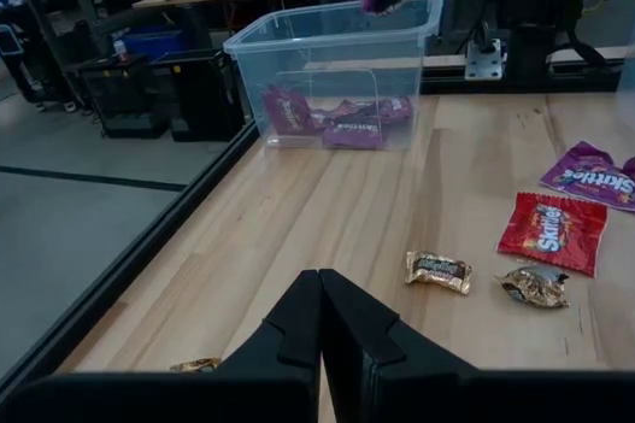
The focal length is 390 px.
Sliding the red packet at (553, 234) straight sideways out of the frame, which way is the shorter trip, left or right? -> Right.
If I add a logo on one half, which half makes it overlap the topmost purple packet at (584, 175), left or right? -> Right.
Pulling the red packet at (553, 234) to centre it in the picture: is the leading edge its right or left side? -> Left.
